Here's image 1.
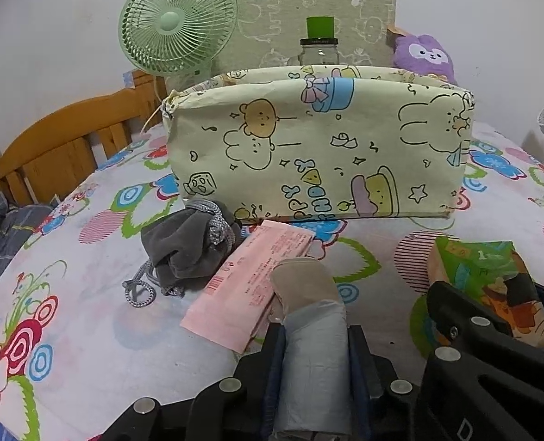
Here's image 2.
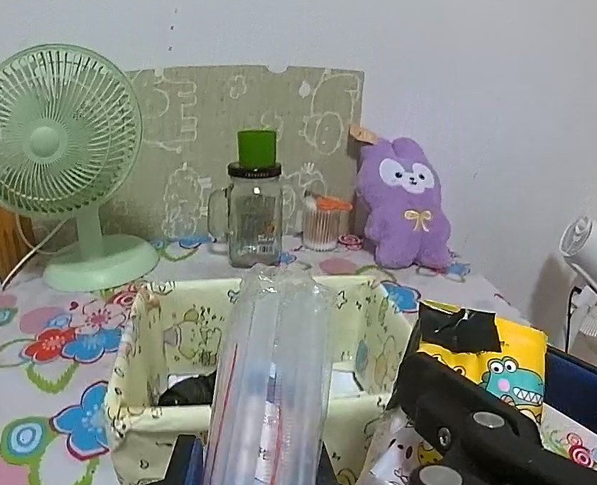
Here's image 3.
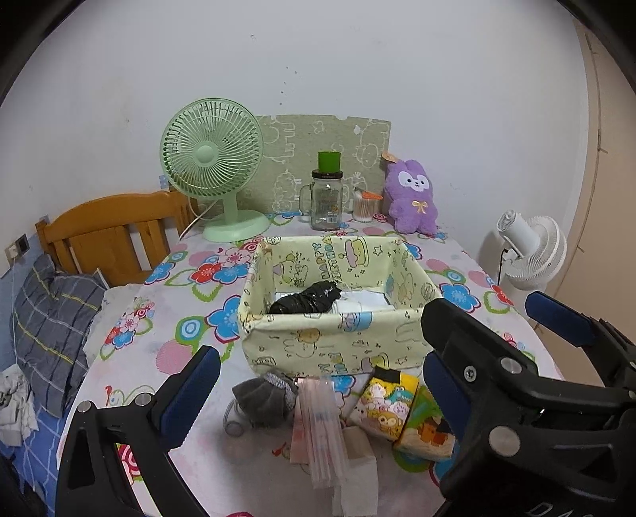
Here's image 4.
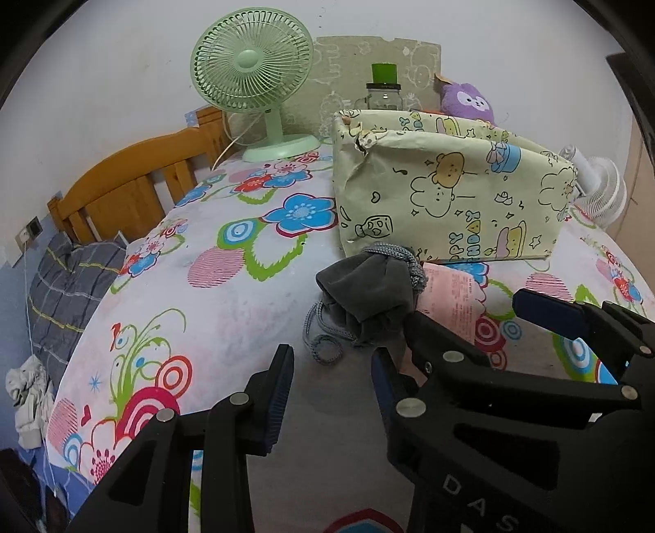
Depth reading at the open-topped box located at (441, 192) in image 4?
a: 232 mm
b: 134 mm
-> b: 134 mm
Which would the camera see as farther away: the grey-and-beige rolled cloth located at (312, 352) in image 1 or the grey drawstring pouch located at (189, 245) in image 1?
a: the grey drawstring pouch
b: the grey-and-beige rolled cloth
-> a: the grey drawstring pouch
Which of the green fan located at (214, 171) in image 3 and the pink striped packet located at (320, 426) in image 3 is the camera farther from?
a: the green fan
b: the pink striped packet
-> a: the green fan
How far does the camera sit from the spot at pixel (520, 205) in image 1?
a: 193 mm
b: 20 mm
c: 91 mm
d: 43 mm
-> a: 193 mm
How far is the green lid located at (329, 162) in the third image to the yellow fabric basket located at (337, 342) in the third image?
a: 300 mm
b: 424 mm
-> b: 424 mm
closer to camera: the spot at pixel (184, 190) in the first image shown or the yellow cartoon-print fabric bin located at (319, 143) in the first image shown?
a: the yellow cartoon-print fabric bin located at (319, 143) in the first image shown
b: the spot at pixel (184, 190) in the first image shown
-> a: the yellow cartoon-print fabric bin located at (319, 143) in the first image shown
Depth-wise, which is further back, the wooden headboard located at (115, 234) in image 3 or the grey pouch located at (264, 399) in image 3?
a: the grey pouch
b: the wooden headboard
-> b: the wooden headboard
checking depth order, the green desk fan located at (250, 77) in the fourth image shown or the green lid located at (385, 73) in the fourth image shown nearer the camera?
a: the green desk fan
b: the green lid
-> a: the green desk fan
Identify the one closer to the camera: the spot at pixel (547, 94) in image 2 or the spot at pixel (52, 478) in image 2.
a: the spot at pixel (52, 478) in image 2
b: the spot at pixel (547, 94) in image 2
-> a: the spot at pixel (52, 478) in image 2
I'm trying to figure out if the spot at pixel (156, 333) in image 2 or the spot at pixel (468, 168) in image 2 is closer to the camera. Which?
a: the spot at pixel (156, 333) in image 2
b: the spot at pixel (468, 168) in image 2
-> a: the spot at pixel (156, 333) in image 2
